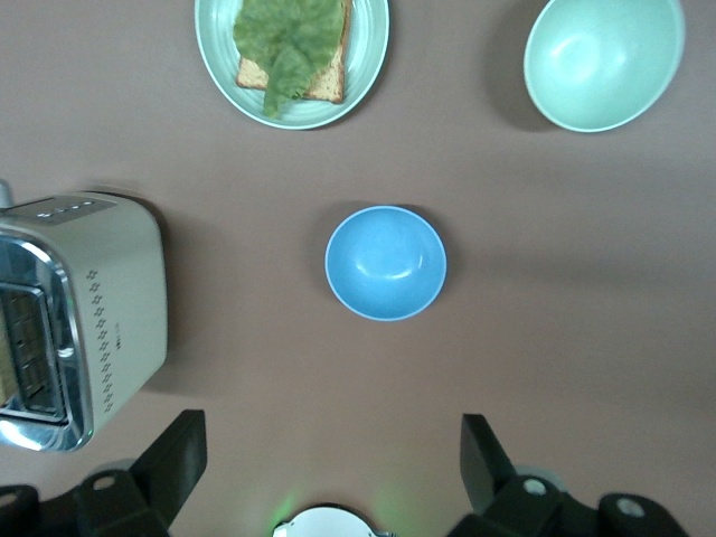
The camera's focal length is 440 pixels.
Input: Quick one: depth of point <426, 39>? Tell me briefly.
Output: 449 millimetres.
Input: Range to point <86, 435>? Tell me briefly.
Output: Approximately 460 millimetres.
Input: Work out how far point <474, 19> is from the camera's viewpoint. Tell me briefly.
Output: Around 439 millimetres.
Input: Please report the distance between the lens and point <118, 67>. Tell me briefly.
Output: That's 489 millimetres.
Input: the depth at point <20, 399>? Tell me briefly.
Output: The depth is 445 millimetres.
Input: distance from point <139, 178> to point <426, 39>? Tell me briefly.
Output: The distance is about 374 millimetres.
